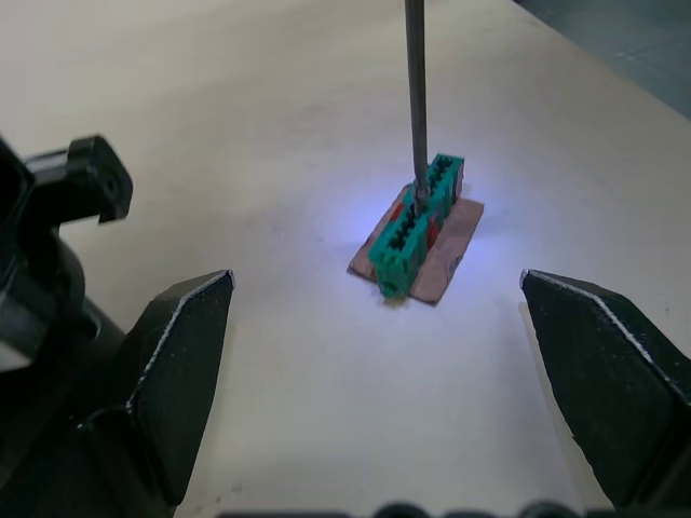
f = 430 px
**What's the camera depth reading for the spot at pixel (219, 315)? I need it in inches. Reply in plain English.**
Measured from the camera, the spot at pixel (219, 315) is 3.9 inches away.

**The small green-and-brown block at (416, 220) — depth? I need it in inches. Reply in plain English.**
From where the picture was taken, the small green-and-brown block at (416, 220) is about 4.5 inches away.

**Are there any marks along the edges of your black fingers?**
Yes, pale, worn-looking lines run along some of their edges.

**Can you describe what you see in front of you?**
A small green block with a row of dark openings sits on a flat brown piece, with a thin dark rod standing up from it. It rests on a broad pale surface, and two black gripper fingers reach in from the left and right. Another dark part of the hardware shows at the left edge.

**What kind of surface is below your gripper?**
It's a broad, smooth, off-white surface, like a tabletop.

